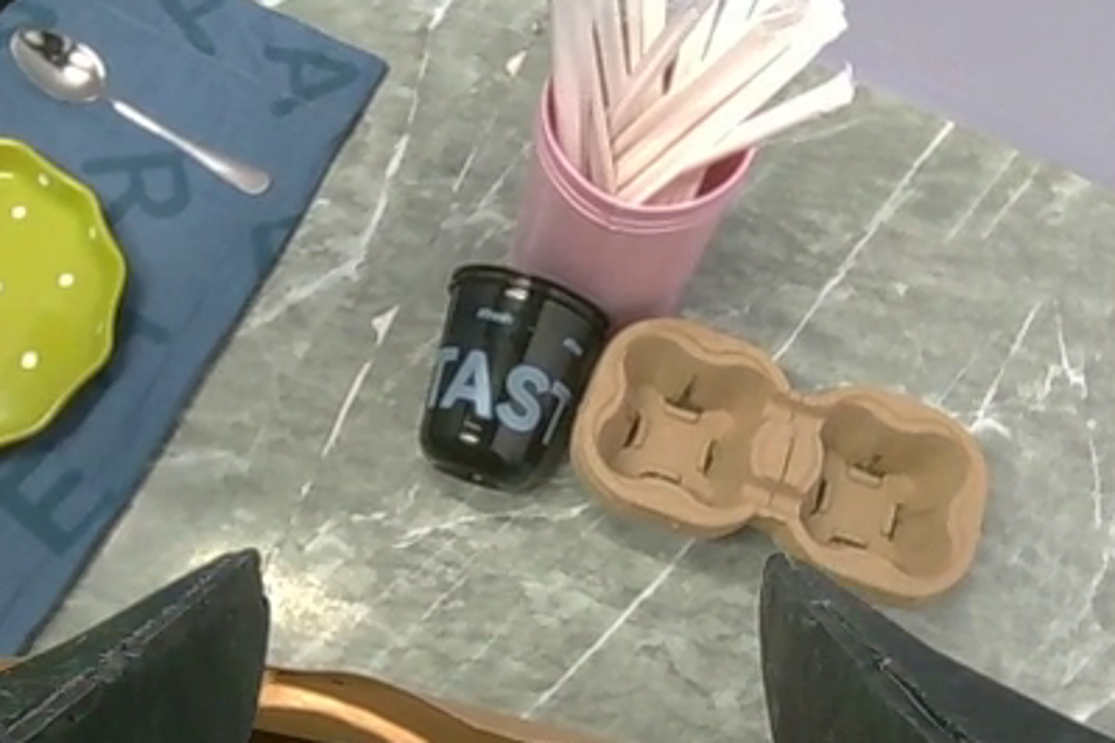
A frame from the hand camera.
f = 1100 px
Not the length, the width: how wide is the black coffee cup at (521, 339) in millimeters? Tell me briefly.

76 mm or so.

What is the maximum extent of the black coffee cup at (521, 339) in millimeters? Answer in a sentence.

My estimate is 109 mm.

distance camera the spoon
In millimeters, please. Answer in a sentence.

I'd estimate 638 mm.

